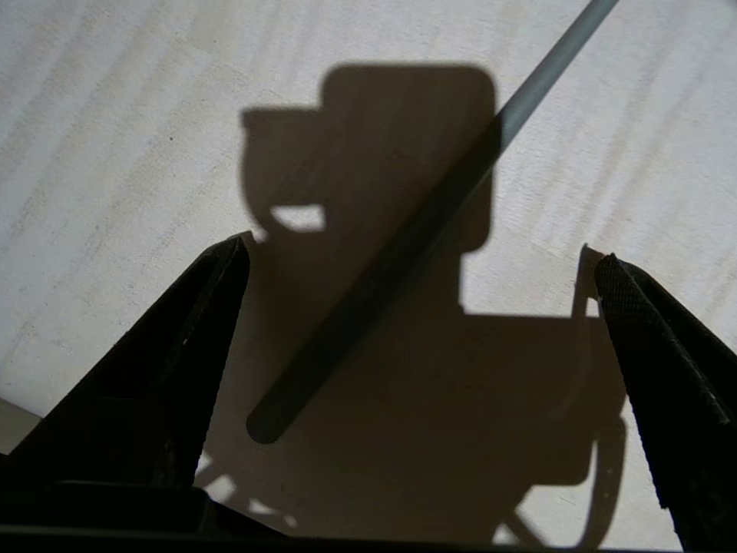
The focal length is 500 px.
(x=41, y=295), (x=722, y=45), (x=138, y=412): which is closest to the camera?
(x=138, y=412)

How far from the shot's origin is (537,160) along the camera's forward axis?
0.13m

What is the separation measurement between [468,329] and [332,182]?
57mm

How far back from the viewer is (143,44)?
130mm

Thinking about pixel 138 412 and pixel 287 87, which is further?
pixel 287 87

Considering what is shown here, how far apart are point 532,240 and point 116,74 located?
0.394 feet

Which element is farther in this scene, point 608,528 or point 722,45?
point 608,528

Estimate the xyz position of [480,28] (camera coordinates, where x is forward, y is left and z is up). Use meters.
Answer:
(0.126, -0.029, 0.064)

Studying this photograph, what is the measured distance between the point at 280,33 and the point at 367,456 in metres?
0.12

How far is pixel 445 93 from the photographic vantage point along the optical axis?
0.13m

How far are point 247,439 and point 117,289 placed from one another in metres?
0.06

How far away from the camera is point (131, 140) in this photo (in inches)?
5.34

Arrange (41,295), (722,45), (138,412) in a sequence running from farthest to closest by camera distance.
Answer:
(41,295) → (722,45) → (138,412)

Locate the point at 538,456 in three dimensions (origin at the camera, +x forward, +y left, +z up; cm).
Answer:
(15.0, -5.2, -5.5)

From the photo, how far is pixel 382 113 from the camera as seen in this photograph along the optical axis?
131 mm

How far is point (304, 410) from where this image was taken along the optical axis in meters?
0.15

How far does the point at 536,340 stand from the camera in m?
0.14

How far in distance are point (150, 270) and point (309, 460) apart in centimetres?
7.4

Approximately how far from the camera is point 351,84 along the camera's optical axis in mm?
130

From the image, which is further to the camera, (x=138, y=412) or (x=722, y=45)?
(x=722, y=45)

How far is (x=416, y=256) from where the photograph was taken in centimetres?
13.7

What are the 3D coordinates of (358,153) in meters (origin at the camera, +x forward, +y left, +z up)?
(0.134, 0.003, 0.033)

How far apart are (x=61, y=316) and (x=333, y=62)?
0.351 feet
